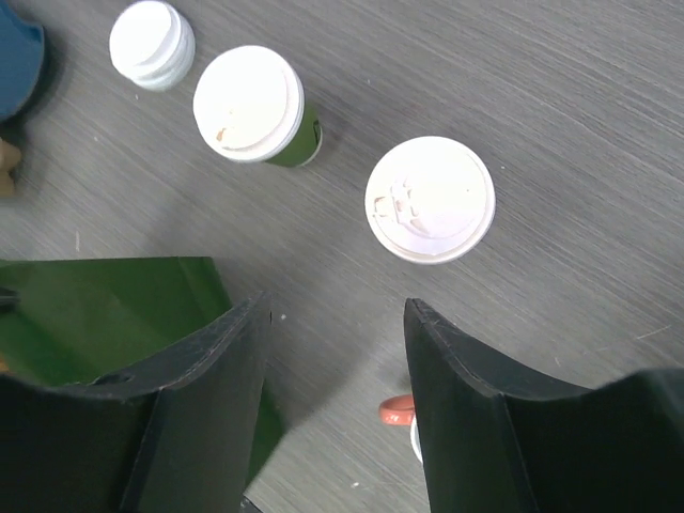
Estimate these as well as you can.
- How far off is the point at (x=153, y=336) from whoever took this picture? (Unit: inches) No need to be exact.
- 12 inches
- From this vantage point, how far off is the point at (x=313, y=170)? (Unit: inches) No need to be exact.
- 17 inches
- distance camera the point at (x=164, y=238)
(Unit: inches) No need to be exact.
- 19 inches
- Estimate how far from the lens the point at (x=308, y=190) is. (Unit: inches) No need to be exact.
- 17 inches
